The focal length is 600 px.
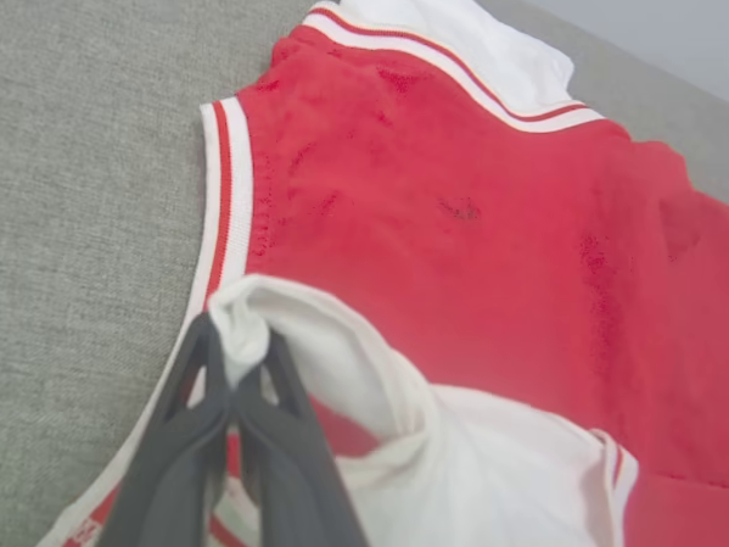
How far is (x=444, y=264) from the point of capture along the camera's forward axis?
0.22 metres

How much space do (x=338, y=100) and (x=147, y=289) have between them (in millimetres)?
106

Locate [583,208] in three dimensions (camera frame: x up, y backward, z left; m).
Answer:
(0.028, -0.275, -0.092)

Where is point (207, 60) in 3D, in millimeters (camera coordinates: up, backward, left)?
(83, -226, 61)

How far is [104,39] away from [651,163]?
0.24m

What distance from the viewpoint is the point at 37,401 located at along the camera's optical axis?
13.7 centimetres

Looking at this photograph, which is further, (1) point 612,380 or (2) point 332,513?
(1) point 612,380

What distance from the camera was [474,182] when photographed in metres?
0.26

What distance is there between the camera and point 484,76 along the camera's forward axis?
29.4 cm

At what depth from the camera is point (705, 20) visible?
25.41 inches

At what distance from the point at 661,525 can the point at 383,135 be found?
0.554ft

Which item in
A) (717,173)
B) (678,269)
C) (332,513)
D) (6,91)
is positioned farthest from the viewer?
(717,173)

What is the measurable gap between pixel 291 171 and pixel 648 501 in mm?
167

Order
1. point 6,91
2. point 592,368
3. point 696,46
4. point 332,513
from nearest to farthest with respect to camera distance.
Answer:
1. point 332,513
2. point 6,91
3. point 592,368
4. point 696,46

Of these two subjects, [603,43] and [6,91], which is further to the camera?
[603,43]

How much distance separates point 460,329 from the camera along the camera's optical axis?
21.3 cm

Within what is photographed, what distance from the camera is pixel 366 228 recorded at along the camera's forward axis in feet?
0.68

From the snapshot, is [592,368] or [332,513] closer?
[332,513]

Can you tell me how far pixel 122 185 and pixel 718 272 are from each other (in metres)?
0.28

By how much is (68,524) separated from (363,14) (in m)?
0.24

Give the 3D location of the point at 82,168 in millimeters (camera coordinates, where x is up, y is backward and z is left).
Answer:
(33, -175, 88)

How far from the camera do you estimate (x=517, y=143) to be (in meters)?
0.28

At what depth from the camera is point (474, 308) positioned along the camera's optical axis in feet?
0.73
